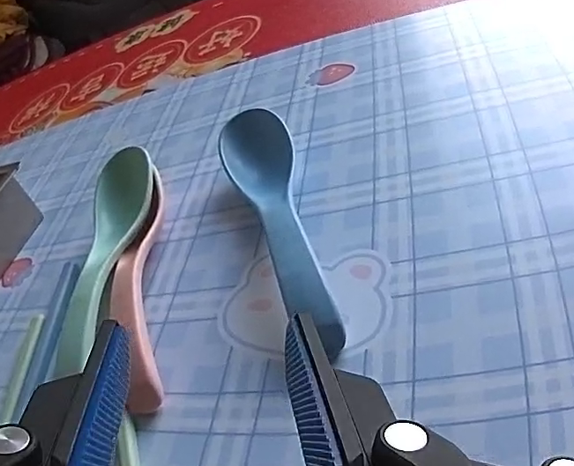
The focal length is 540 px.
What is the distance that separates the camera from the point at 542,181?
0.198 metres

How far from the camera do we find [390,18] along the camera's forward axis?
34.8 cm

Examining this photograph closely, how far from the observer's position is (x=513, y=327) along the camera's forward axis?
160 millimetres

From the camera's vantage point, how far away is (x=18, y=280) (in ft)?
0.941

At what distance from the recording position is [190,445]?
6.76 inches

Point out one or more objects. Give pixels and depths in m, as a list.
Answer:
- spoon handles [301, 257]: 0.192 m

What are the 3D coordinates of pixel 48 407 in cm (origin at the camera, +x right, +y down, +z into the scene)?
(-4.1, 3.2, 8.6)

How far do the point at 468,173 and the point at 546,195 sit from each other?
3.6 cm

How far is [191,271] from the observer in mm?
238

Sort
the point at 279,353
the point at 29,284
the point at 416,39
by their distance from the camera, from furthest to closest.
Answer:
the point at 416,39 → the point at 29,284 → the point at 279,353

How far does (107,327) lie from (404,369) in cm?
9.5

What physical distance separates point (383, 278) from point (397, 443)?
0.118 meters

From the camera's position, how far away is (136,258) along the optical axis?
8.90 inches

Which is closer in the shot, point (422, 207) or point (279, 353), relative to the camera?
point (279, 353)

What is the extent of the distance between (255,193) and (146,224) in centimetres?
5.4

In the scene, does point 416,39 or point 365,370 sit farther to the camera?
point 416,39

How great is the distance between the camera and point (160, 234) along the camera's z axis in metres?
0.267

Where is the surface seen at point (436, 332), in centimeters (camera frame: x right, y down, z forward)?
(4.9, 3.2, 17.1)
